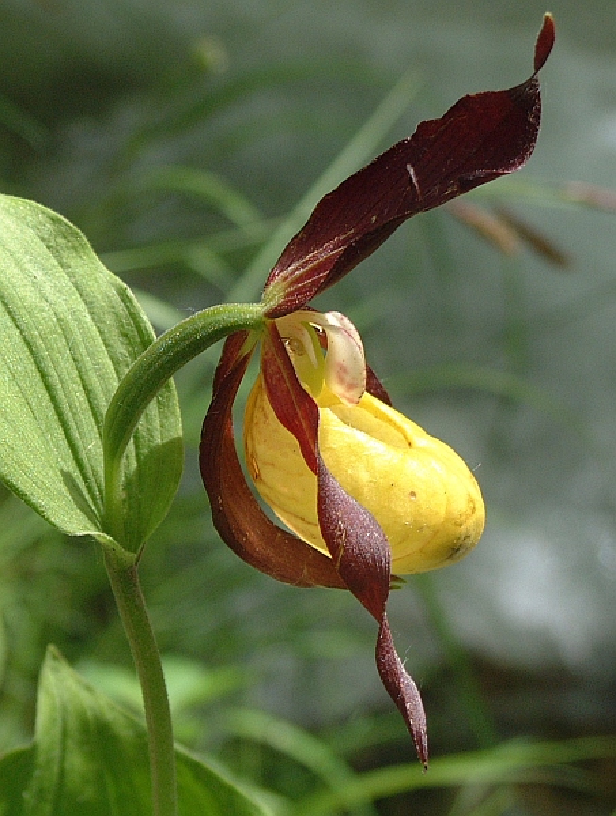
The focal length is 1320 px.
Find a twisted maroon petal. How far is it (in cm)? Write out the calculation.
Position in the image: (411, 184)
Edge pixels: (264, 295), (552, 42)
Size in pixels = √((552 - 264)² + (295 - 42)²) = 383 px
Real size ≈ 4.7 cm
Distance = focal length · real size / size in pixels = 1320 · 4.7 / 383 = 16.2 cm
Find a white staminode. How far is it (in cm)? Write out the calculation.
Position in the image: (336, 357)
Edge pixels: (293, 313), (361, 397)
Size in pixels = √((361 - 293)² + (397 - 313)²) = 108 px
Real size ≈ 1.5 cm
Distance = focal length · real size / size in pixels = 1320 · 1.5 / 108 = 18.3 cm
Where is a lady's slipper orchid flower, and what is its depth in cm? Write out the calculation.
Position in the image: (336, 396)
Edge pixels: (423, 760), (548, 15)
Size in pixels = √((548 - 423)² + (760 - 15)²) = 755 px
Real size ≈ 10.1 cm
Distance = focal length · real size / size in pixels = 1320 · 10.1 / 755 = 17.7 cm
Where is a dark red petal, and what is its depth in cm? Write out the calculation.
Position in the image: (370, 590)
Edge pixels: (318, 457), (427, 759)
Size in pixels = √((427 - 318)² + (759 - 457)²) = 321 px
Real size ≈ 4.0 cm
Distance = focal length · real size / size in pixels = 1320 · 4.0 / 321 = 16.4 cm
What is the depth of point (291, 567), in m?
0.181
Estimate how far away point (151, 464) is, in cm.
17.9
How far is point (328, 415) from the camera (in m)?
0.186
